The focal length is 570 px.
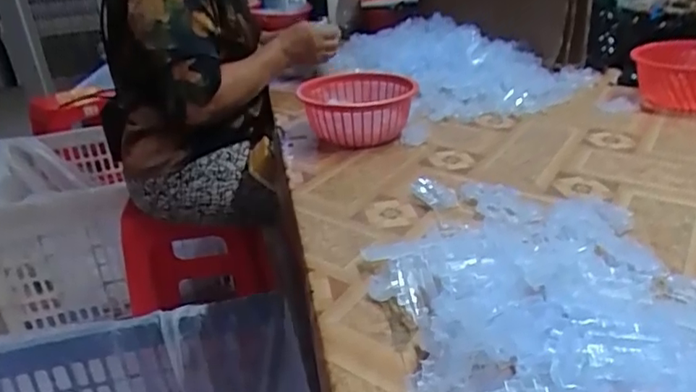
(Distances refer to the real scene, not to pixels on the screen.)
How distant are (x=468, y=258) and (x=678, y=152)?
0.42 meters

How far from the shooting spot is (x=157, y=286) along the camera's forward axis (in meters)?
1.76

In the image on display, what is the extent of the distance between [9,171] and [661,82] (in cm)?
192.3

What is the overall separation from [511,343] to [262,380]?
2.394 ft

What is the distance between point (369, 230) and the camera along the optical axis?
2.108 ft

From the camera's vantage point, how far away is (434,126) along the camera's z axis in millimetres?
909

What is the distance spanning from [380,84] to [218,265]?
1.01 m

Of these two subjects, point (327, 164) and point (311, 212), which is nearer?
point (311, 212)

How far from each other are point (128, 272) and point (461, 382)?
4.514 ft

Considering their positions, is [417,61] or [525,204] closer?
[525,204]

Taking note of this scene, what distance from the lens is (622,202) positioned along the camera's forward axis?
0.65 m

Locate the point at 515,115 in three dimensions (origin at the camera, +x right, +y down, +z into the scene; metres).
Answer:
(0.268, -0.129, 0.913)

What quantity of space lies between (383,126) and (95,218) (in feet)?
3.38

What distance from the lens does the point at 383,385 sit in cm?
43.6

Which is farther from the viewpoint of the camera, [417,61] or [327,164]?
[417,61]

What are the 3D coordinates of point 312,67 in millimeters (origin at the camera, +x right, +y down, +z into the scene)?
(-73, -268, 1193)

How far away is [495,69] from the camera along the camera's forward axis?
100.8 centimetres

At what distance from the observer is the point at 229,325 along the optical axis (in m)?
1.03

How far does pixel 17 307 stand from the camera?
1.67m

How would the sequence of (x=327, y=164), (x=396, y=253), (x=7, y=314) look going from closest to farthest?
1. (x=396, y=253)
2. (x=327, y=164)
3. (x=7, y=314)

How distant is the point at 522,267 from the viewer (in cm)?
48.7

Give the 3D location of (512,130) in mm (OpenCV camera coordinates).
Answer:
(251, -100, 870)

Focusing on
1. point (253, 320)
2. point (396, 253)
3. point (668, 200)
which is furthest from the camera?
point (253, 320)
